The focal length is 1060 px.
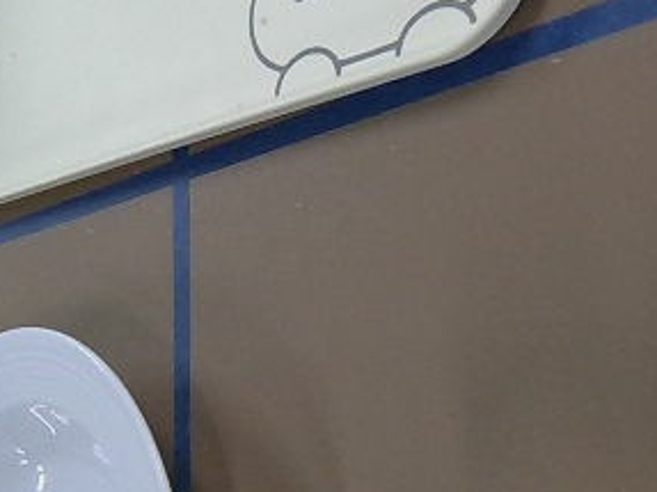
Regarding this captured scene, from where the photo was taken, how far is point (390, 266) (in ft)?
1.122

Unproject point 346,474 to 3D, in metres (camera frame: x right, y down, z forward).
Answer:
(0.006, 0.075, 0.341)

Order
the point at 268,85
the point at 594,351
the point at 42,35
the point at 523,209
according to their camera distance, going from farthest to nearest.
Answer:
1. the point at 42,35
2. the point at 268,85
3. the point at 523,209
4. the point at 594,351

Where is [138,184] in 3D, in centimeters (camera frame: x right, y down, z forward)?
(-7.9, -2.5, 44.4)

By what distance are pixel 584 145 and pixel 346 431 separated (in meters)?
0.119

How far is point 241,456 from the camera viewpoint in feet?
1.236

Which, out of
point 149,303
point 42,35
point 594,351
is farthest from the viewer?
point 42,35

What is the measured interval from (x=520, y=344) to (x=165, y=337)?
166mm

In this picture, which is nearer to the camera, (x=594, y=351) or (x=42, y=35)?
(x=594, y=351)

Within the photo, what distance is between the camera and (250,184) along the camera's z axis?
39.5 cm

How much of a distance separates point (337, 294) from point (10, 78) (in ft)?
0.823

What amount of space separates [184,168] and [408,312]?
0.133m

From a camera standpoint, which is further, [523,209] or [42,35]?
[42,35]

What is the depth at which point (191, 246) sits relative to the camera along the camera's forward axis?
414 mm

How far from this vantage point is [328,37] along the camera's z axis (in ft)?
1.227

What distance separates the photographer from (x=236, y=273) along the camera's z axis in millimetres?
393

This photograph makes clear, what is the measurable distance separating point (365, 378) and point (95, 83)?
0.681 ft

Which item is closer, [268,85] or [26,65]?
[268,85]

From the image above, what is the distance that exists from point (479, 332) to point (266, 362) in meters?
0.093

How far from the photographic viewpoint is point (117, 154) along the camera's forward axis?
1.417ft

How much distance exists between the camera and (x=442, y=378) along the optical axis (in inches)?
12.59

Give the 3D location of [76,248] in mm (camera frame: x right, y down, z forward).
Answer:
(-112, 1, 471)

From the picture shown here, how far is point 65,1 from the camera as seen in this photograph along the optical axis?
49.9 centimetres
